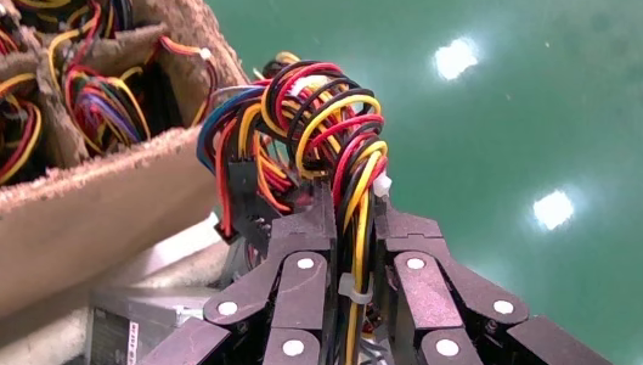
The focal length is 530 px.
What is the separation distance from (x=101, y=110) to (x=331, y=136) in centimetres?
19.8

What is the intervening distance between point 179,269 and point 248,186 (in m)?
0.258

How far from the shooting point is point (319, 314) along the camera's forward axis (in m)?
0.095

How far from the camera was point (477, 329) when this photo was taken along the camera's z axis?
0.100 m

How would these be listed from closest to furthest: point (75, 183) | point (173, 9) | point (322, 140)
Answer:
point (322, 140)
point (75, 183)
point (173, 9)

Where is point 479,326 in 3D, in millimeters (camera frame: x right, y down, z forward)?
(30, 27, 100)

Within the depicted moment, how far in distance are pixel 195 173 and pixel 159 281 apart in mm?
99

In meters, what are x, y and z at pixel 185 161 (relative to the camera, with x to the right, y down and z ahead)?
(-0.084, -0.013, 0.324)

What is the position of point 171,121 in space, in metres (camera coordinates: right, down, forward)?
(-0.110, -0.045, 0.387)

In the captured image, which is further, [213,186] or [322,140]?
[213,186]

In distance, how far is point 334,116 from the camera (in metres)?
0.148

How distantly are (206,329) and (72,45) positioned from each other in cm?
28.1

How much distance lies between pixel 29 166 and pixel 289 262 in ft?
0.892

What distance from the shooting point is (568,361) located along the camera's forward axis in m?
0.085

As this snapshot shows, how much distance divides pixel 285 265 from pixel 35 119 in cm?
26.0

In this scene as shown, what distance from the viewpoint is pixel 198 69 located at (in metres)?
0.362

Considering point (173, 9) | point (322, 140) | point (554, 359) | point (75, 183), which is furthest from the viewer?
point (173, 9)

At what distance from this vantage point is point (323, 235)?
0.124 meters

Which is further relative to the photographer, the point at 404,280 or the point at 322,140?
the point at 322,140

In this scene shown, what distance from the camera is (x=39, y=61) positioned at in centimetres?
31.1

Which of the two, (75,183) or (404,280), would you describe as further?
(75,183)

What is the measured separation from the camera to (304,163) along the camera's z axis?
0.148 m

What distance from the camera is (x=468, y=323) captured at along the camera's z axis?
0.333 ft
